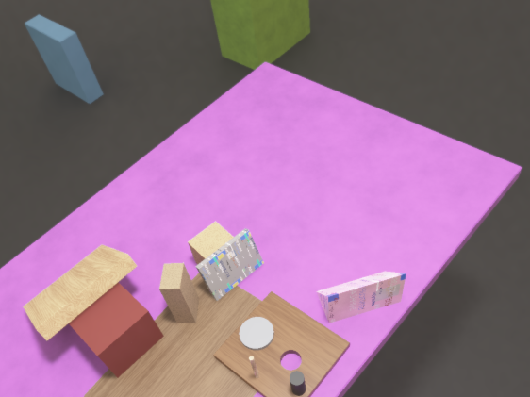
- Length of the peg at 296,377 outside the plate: 3.9cm
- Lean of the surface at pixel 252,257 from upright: 20 degrees
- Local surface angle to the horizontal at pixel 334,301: 89 degrees
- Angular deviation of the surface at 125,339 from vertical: 1 degree
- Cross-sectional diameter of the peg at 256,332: 5.1cm
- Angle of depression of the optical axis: 48 degrees
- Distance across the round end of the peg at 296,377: 1.9cm
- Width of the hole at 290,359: 3.0cm
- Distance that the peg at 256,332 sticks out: 0.7cm
